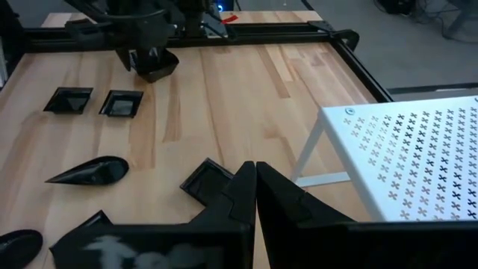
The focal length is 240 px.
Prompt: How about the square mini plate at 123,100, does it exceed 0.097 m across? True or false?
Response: false

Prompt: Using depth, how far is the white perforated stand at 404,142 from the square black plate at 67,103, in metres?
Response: Looks like 0.498 m.

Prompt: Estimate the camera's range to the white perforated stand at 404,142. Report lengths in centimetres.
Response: Depth: 23.2 cm.

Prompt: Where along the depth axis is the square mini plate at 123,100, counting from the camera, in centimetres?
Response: Somewhere near 43.9 cm.

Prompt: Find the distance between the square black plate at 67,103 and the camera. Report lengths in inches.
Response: I'd estimate 16.6 in.

